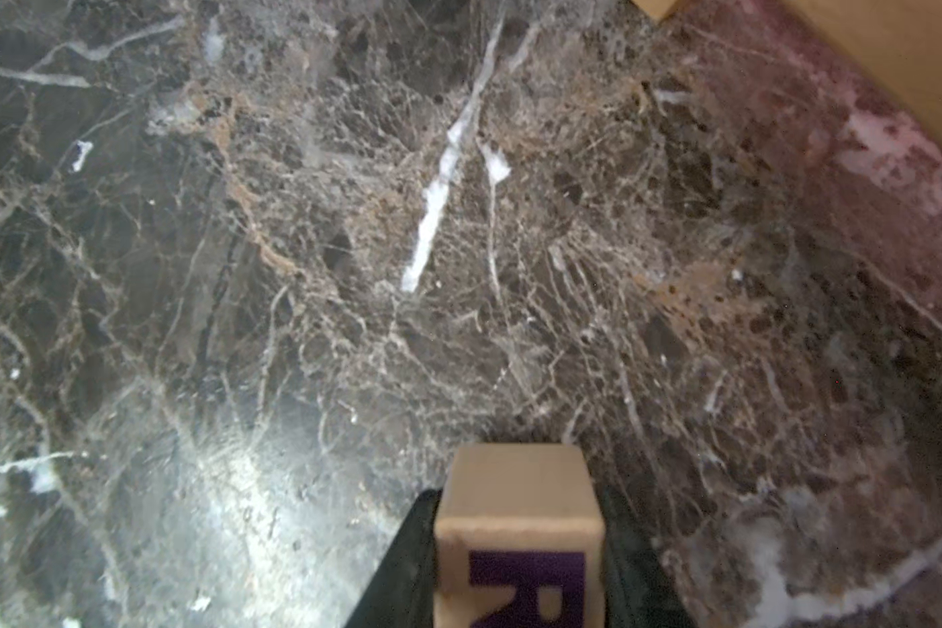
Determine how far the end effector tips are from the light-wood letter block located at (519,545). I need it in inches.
0.7in

